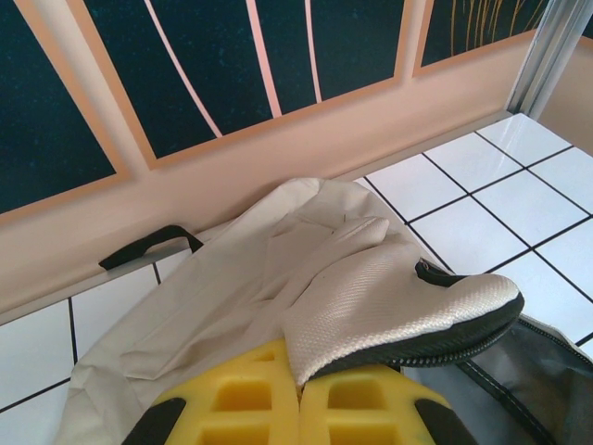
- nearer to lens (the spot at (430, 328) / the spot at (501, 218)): The spot at (430, 328)
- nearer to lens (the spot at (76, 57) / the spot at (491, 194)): The spot at (76, 57)
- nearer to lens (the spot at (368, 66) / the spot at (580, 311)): The spot at (580, 311)
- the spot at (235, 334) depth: 0.333 metres
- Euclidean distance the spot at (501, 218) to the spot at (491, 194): 0.041 metres
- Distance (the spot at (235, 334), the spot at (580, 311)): 0.346 metres
